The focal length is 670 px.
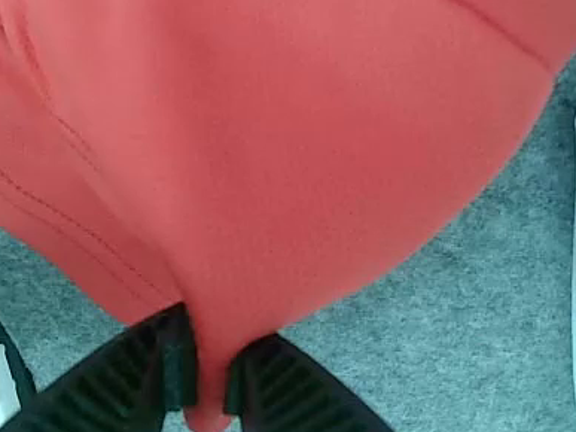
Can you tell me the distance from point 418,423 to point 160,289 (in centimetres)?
11.8

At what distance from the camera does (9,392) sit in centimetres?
23.8

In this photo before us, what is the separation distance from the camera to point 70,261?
0.699 ft

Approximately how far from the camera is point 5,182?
202mm

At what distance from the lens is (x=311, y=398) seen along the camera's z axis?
107 mm

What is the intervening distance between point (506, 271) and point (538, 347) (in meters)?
0.035

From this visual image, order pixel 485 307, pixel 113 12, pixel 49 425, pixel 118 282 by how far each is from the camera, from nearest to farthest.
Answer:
pixel 49 425
pixel 113 12
pixel 118 282
pixel 485 307

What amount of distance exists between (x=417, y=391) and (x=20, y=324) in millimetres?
148

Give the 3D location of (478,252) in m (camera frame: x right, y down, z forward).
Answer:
(0.065, 0.012, 0.234)

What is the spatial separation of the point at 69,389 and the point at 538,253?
179 millimetres

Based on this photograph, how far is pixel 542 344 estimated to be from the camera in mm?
250

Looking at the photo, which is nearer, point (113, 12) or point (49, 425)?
point (49, 425)

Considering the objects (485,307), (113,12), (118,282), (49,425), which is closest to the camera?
(49,425)

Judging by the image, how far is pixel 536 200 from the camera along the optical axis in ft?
0.745

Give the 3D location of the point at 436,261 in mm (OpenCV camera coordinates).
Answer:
(51, 16, 234)

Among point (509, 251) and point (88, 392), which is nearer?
point (88, 392)

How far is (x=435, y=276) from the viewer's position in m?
0.236

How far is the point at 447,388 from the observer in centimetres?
25.6

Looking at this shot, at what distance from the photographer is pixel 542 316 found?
0.245 metres

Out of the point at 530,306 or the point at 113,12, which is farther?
the point at 530,306

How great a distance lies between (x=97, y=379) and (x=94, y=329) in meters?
0.136

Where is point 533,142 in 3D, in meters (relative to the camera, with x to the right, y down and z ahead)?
(0.078, -0.023, 0.219)

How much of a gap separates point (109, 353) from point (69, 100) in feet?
0.254
